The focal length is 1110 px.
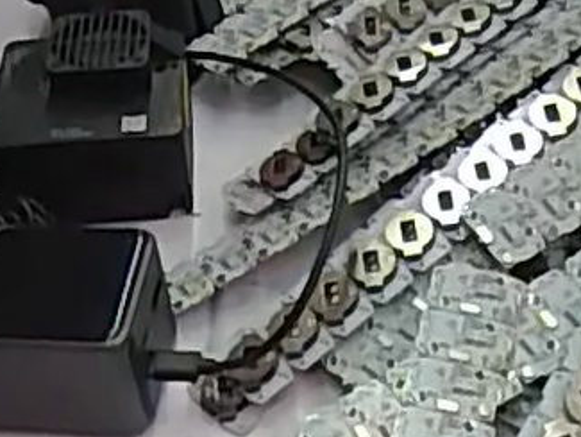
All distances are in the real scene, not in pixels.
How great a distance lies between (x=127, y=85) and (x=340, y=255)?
110 mm

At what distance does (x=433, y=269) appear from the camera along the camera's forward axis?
0.385m

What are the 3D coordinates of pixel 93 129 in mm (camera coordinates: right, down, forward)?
(-75, -34, 422)

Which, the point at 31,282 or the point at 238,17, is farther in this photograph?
the point at 238,17

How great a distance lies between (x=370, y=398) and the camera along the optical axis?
0.361 metres

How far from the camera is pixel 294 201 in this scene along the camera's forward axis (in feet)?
1.388

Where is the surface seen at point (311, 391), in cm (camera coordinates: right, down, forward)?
(0.7, 5.8, 37.3)

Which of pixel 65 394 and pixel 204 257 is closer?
pixel 65 394

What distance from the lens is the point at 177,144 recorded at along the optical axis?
42.4 cm

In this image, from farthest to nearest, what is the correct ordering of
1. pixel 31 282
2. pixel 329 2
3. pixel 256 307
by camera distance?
pixel 329 2 > pixel 256 307 > pixel 31 282

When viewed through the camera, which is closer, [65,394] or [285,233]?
[65,394]

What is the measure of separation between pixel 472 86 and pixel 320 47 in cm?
6.9

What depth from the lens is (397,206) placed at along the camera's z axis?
406mm

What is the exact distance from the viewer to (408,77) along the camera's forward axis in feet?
1.443

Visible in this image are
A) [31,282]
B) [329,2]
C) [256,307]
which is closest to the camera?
[31,282]

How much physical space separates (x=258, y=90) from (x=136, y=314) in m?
0.177

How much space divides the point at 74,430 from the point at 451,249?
143 millimetres

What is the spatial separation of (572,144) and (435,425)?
0.388 ft

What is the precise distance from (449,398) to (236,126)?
186 mm

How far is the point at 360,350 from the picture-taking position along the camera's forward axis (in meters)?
0.378

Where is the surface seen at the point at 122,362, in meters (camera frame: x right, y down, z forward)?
(-0.053, 0.045, 0.348)

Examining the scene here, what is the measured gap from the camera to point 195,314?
40.5cm

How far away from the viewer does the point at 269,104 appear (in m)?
0.499
